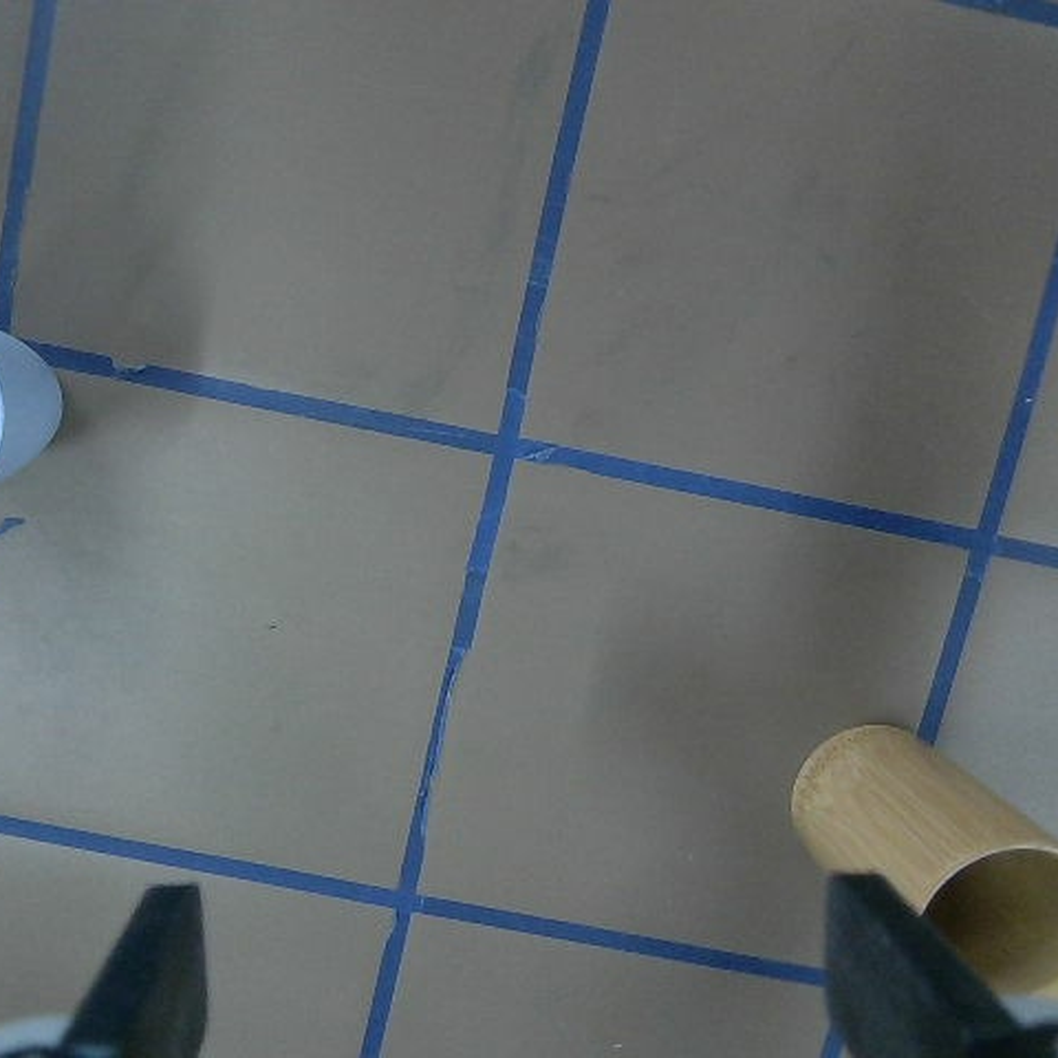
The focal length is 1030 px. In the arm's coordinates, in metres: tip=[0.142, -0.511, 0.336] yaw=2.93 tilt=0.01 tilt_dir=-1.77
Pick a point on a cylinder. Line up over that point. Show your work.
Cylinder: pixel (880, 803)
Going straight down, the gripper lands at: (459, 577)
Offset right in the picture: about 0.179 m
Offset up in the picture: about -0.092 m
Picture right, in the arm's axes = (cos(yaw), sin(yaw)) = (cos(2.93), sin(2.93)) = (-0.978, 0.210)
Picture up, in the arm's axes = (-sin(yaw), cos(yaw)) = (-0.210, -0.978)
Move = offset right * picture right + offset up * picture up = 0.179 * (-0.978, 0.210) + (-0.092) * (-0.210, -0.978) = (-0.156, 0.128) m
Goal = tip + move = (0.142, -0.511) + (-0.156, 0.128) = (-0.014, -0.383) m
Distance to move = sqrt((-0.156)^2 + 0.128^2) = 0.202 m
Lined up to begin with (within 0.02 m)? 0.202 >= 0.02, so no
